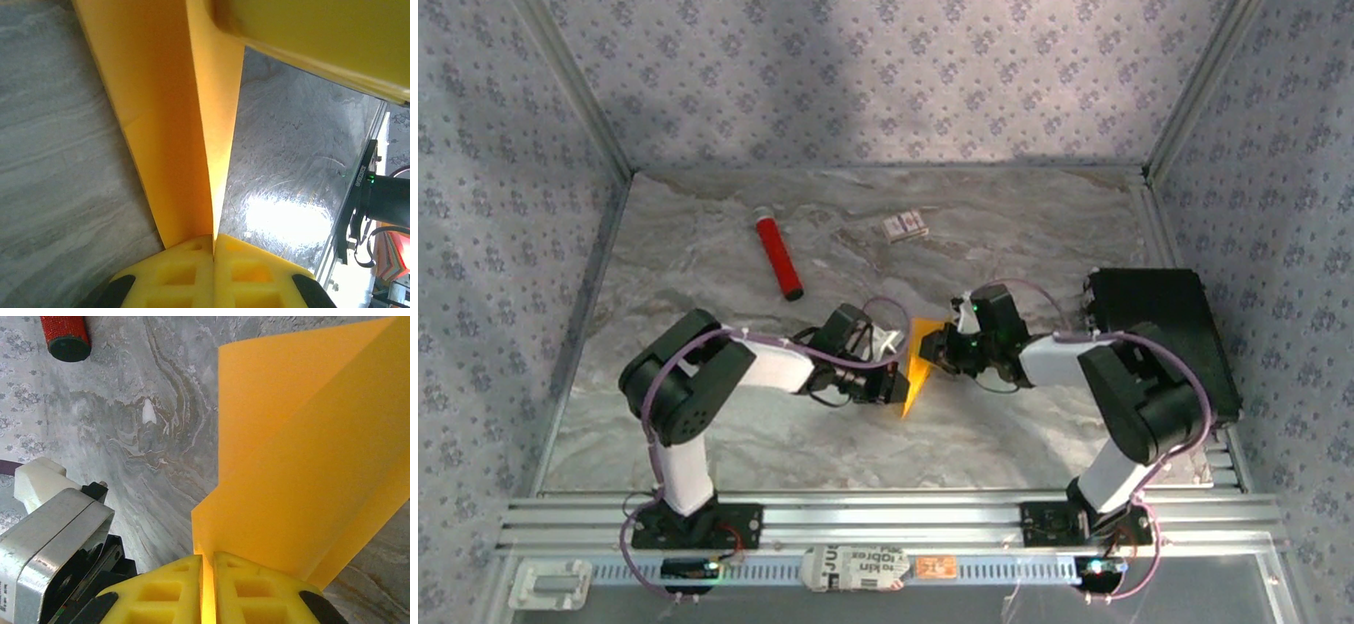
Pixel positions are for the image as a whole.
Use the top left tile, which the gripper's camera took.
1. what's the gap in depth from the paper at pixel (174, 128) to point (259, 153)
0.055 metres.
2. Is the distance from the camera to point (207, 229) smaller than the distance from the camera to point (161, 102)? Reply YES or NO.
NO.
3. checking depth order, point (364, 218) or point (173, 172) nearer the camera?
Point (173, 172).
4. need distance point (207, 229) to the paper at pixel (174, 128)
0.039 metres.
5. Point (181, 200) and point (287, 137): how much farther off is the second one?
0.070 metres.
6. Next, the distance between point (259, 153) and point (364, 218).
0.276 metres.
